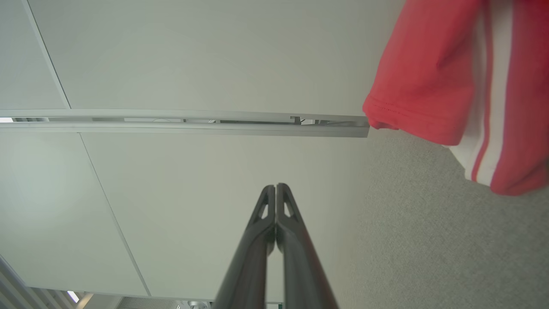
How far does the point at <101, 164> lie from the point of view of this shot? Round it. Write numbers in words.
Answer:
thirty-four inches
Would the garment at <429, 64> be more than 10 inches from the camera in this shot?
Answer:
no
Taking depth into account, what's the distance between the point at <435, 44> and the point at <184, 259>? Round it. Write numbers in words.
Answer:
forty-nine inches
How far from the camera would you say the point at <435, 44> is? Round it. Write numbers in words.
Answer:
five inches
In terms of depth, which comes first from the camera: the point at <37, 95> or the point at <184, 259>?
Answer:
the point at <37, 95>
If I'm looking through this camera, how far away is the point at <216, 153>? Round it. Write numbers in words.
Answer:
thirty-two inches
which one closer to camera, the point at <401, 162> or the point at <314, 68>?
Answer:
the point at <401, 162>
